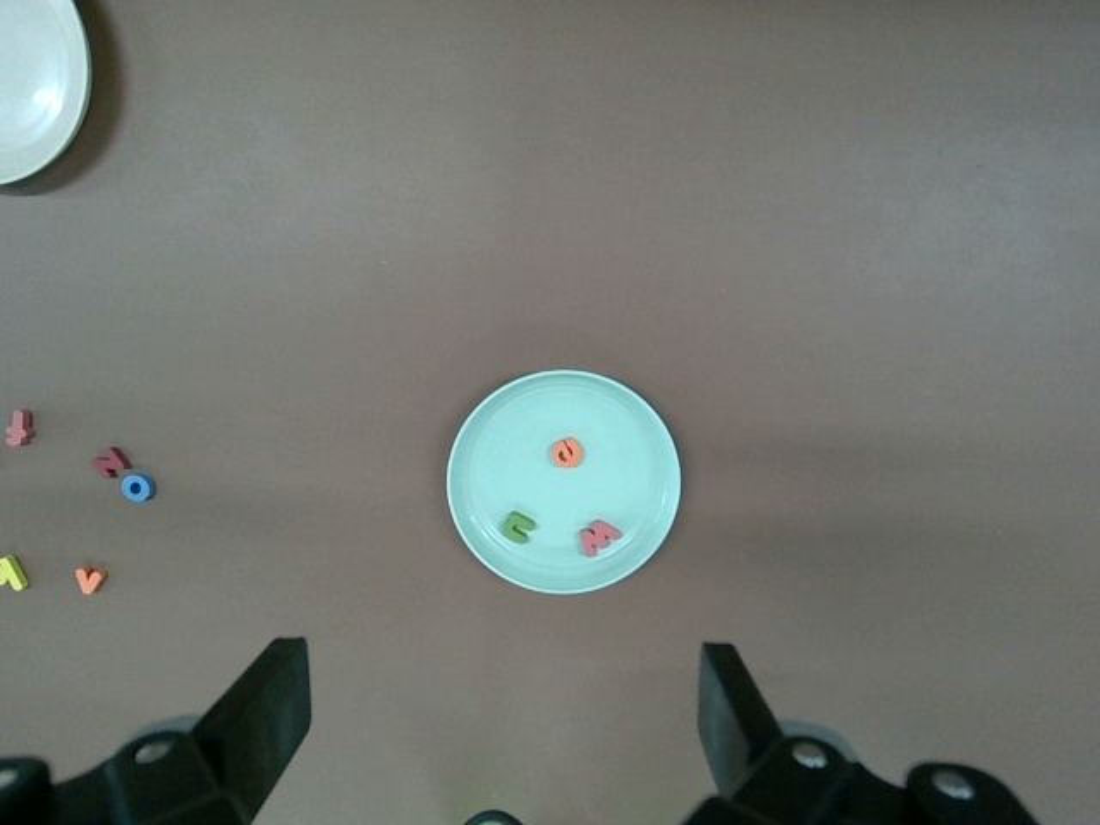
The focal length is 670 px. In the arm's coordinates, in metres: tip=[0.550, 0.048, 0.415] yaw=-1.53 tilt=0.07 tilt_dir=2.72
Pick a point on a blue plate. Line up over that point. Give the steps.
Blue plate: at (506, 471)
Spot straight below the gripper: (550, 401)
Gap right in the image ≈ -0.040 m
Gap up in the image ≈ -0.063 m
Image right, in the arm's axes = (cos(yaw), sin(yaw)) = (cos(-1.53), sin(-1.53)) = (0.041, -0.999)
Image up, in the arm's axes = (-sin(yaw), cos(yaw)) = (0.999, 0.041)
Move = gap right · image right + gap up · image up = -0.040 · (0.041, -0.999) + (-0.063) · (0.999, 0.041) = (-0.065, 0.037) m
New position = tip + move = (0.550, 0.048) + (-0.065, 0.037) = (0.485, 0.085) m
Length of the move = √((-0.065)² + 0.037²) = 0.075 m
Lined up to begin with (within 0.02 m)? 0.075 ≥ 0.02, so no
